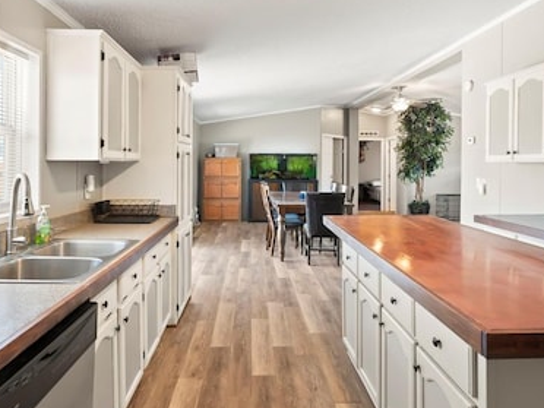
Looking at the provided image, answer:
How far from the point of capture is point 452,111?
9.20 m

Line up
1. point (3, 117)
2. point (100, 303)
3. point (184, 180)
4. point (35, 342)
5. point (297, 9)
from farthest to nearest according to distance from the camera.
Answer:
point (184, 180)
point (297, 9)
point (3, 117)
point (100, 303)
point (35, 342)

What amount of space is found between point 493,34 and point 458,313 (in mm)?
3330

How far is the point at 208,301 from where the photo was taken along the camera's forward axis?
13.1 feet

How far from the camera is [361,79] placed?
5942 mm

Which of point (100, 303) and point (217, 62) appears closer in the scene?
point (100, 303)

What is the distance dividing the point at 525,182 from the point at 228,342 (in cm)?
265

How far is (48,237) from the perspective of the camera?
225 cm

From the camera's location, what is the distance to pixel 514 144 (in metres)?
3.04

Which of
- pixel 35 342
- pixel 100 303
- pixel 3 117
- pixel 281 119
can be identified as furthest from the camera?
pixel 281 119

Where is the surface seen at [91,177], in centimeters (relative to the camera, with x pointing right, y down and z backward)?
(-136, -21, -297)

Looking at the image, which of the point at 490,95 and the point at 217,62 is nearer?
the point at 490,95

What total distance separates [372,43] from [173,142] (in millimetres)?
2238

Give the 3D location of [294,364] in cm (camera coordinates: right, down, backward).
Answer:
(15, 106, -278)

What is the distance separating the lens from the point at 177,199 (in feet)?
11.0

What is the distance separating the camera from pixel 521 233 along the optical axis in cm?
272

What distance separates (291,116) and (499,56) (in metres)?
6.30

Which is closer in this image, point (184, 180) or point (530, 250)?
point (530, 250)

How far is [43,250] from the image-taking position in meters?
2.17

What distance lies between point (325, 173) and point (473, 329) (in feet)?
27.4

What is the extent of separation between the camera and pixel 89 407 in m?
1.55

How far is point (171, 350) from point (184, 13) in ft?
7.87

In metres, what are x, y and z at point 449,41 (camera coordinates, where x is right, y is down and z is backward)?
(1.80, -1.66, -4.02)
